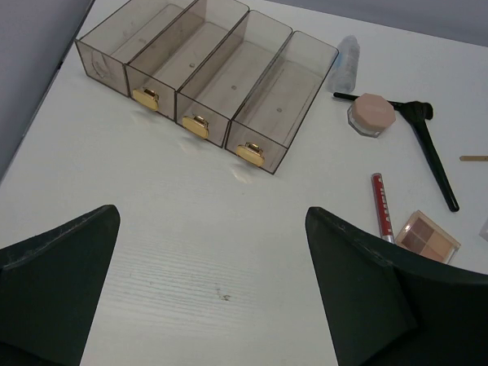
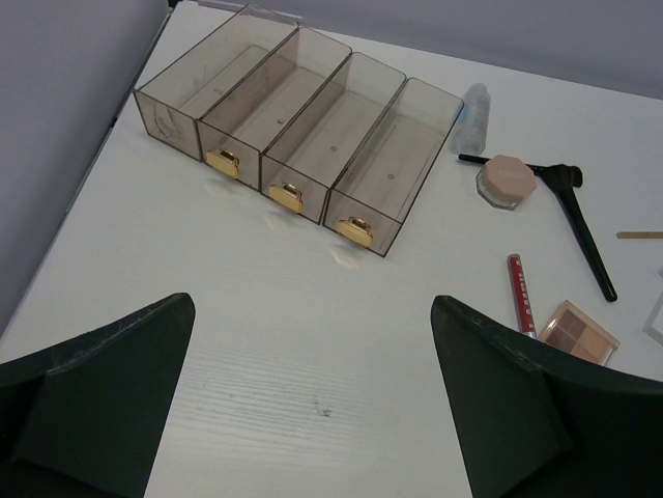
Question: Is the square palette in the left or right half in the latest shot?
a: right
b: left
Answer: a: right

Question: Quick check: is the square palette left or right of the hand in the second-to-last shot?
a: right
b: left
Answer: a: right

